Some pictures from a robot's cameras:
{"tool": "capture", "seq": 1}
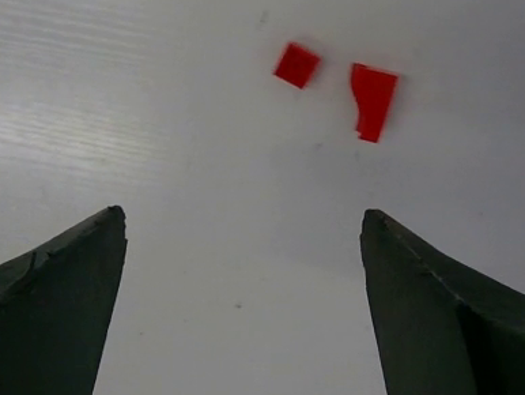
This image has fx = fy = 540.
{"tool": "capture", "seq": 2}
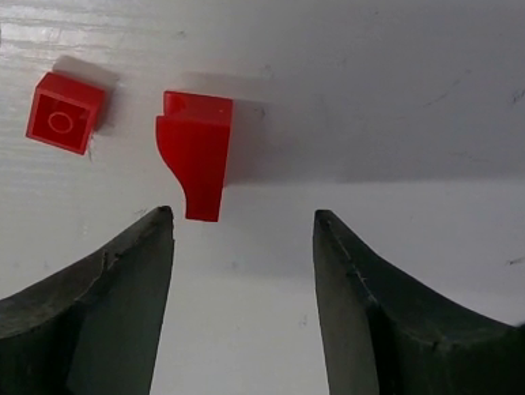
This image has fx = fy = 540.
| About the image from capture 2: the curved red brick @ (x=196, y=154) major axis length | 0.03 metres |
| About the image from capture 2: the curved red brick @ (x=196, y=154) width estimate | 0.02 metres |
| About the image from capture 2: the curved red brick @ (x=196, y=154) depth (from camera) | 0.14 metres |
